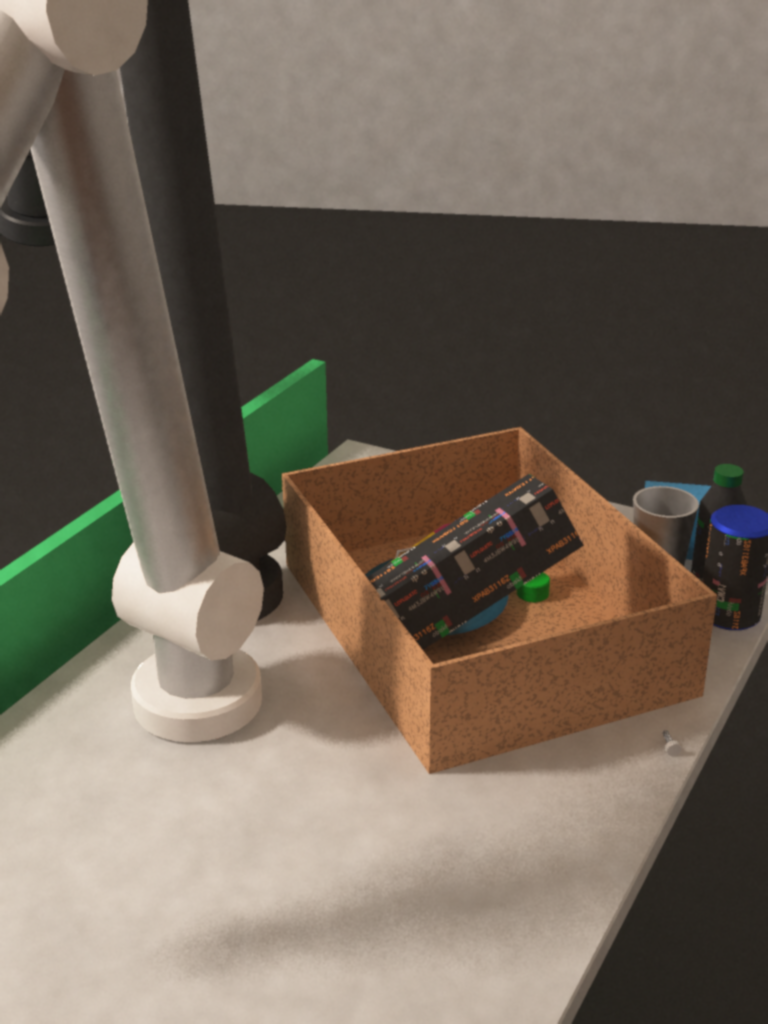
**So how far away from us is the can at column 737, row 565 in this picture, in metres? Return JSON.**
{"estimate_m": 1.41}

**What's the range from the camera to the box at column 477, row 560, in metres? Return JSON.**
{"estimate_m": 1.31}

**Could you check which is nearer to the camera, the point at column 763, row 668 or the point at column 154, row 219? Return JSON.**
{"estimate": "point at column 154, row 219"}

**How far back from the lens is the cylinder at column 535, row 589, in metres? Return JSON.**
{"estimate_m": 1.49}

